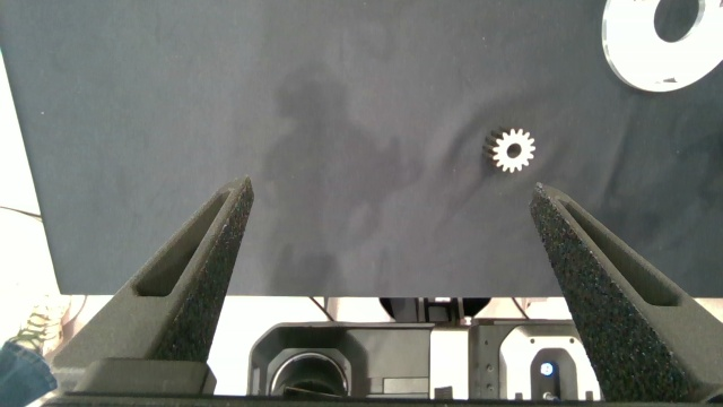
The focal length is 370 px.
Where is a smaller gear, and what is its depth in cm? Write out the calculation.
Position in the image: (508, 145)
Endpoints: (507, 130), (512, 172)
Size in the image = √((512 - 507)² + (172 - 130)²) = 42 px
Real size ≈ 4.0 cm
Depth = focal length · real size / size in the image = 370 · 4.0 / 42 = 35.2 cm
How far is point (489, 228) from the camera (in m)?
0.398
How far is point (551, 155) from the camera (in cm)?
37.8
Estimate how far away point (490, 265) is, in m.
0.414
